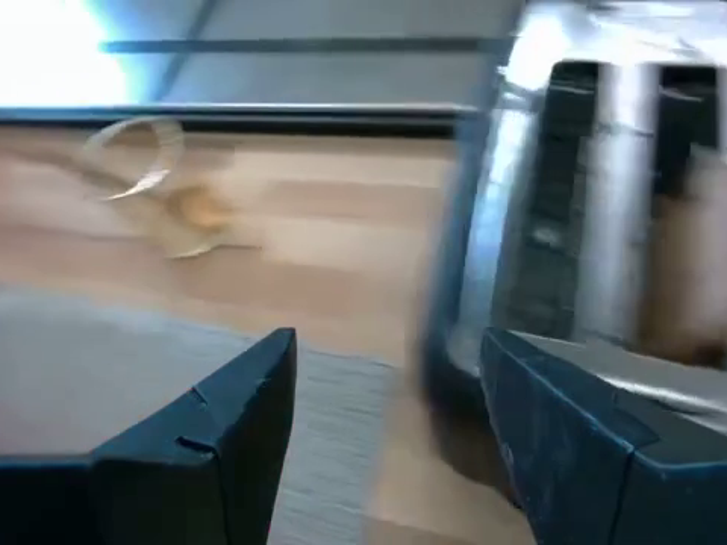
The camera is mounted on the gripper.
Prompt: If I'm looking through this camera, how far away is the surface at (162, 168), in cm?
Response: 39.6 centimetres

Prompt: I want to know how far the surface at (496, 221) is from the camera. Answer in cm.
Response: 20.7 centimetres

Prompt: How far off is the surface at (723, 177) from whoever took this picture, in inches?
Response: 7.6 inches

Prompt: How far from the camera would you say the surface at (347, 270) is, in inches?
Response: 16.4 inches

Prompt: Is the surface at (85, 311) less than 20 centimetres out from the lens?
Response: no

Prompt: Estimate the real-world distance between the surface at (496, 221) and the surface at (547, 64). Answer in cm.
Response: 9.2 centimetres

